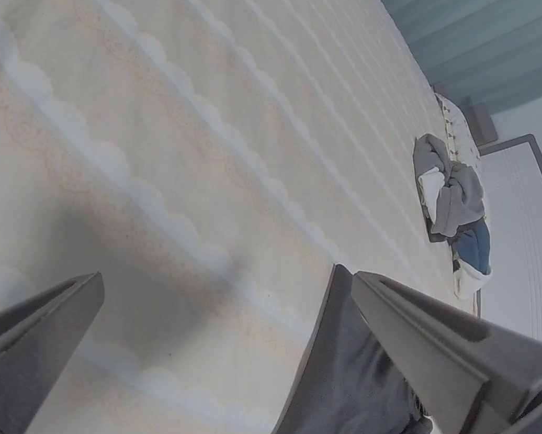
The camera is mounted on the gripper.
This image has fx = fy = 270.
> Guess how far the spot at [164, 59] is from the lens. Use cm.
14.8
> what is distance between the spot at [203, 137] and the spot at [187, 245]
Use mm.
70
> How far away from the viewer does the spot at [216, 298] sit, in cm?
16.5
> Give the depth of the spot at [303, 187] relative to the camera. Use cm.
24.1
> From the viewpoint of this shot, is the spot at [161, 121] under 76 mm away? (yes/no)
No.
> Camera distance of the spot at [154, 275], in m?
0.137
